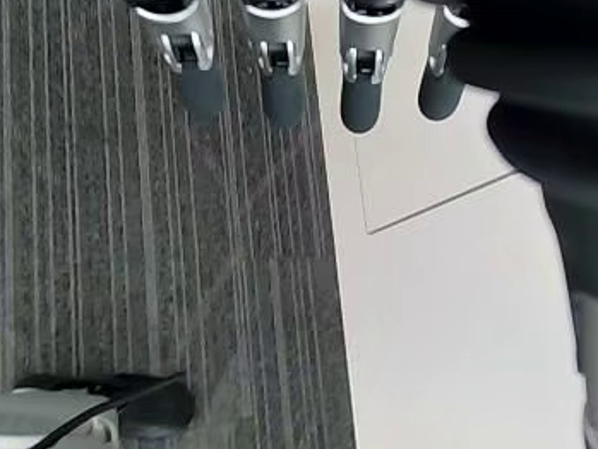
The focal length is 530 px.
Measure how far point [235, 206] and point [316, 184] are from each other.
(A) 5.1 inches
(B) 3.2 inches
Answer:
A
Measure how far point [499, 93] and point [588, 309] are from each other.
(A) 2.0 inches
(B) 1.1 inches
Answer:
B
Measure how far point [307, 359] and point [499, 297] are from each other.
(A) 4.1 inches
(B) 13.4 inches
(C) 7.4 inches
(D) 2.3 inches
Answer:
B
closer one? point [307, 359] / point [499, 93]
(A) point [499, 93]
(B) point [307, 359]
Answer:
A
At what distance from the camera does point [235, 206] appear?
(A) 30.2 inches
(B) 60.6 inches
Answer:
A
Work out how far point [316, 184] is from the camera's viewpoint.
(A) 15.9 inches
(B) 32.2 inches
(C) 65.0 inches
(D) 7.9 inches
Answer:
B
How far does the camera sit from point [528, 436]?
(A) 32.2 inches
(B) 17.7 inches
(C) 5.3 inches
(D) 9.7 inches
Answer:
B
